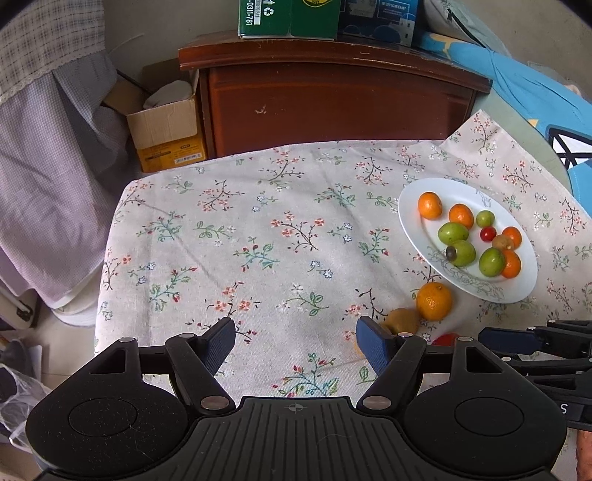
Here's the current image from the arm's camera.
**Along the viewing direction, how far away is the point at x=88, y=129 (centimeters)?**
31.1 cm.

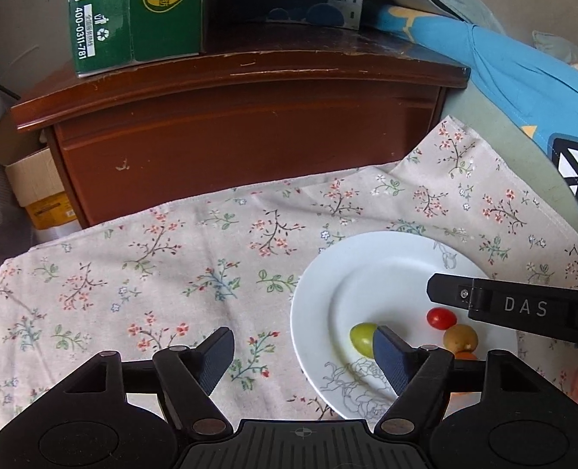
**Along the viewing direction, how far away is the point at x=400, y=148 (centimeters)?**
39.1 cm.

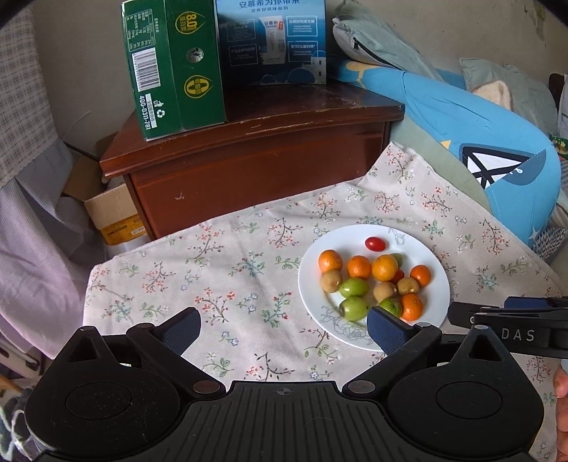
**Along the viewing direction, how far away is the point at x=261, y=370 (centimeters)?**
26.1 cm.

